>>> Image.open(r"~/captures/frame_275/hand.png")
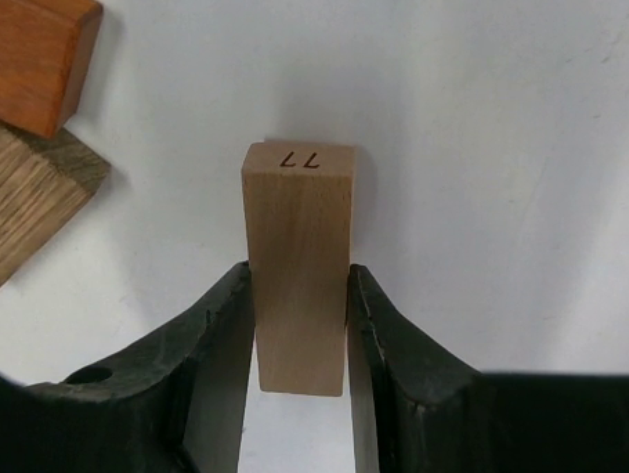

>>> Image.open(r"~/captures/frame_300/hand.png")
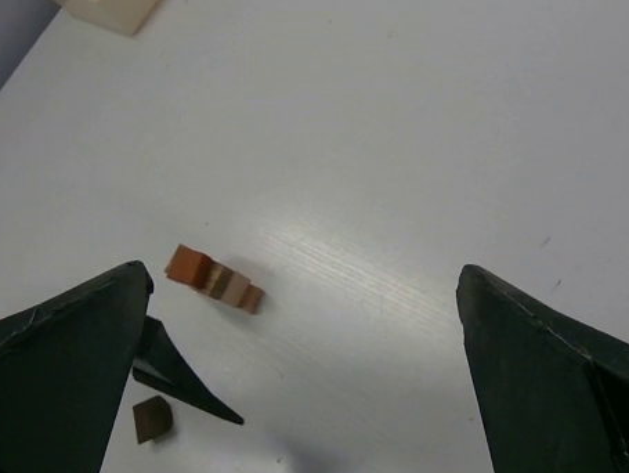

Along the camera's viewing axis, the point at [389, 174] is 51.2 centimetres out.
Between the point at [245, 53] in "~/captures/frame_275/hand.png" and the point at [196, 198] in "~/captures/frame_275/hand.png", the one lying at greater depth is the point at [196, 198] in "~/captures/frame_275/hand.png".
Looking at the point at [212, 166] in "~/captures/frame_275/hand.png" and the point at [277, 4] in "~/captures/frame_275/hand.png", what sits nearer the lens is the point at [277, 4] in "~/captures/frame_275/hand.png".
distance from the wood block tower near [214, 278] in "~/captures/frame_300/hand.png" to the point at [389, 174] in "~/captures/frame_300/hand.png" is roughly 18.7 centimetres
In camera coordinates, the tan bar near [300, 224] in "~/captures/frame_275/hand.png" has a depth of 12.8 centimetres.
